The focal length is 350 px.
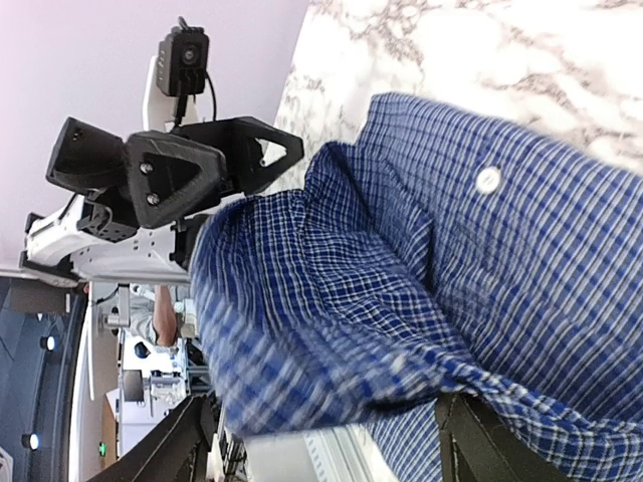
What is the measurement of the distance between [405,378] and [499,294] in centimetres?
6.4

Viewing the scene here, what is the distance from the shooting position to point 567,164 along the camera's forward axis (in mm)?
112

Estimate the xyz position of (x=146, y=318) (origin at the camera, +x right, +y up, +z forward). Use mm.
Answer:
(-722, -347, 1354)

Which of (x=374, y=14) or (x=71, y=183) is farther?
(x=374, y=14)

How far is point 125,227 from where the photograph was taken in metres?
0.32

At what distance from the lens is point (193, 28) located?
0.691ft

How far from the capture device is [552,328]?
0.11m

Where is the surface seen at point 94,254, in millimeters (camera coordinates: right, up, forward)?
(-344, -25, 473)

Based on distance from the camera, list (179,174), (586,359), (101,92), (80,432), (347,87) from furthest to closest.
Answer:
(80,432)
(101,92)
(347,87)
(179,174)
(586,359)

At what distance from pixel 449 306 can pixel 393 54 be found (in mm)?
225

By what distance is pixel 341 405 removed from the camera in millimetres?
105

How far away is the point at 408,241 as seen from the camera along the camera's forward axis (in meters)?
0.20

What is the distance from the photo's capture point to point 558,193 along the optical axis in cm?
11.2

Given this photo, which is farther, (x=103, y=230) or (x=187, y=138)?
(x=103, y=230)

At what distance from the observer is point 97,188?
0.866ft

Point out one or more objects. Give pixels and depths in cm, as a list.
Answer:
- checked shirt (452, 261): 16.7 cm

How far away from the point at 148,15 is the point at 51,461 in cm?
564.6

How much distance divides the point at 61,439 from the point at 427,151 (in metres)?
5.87
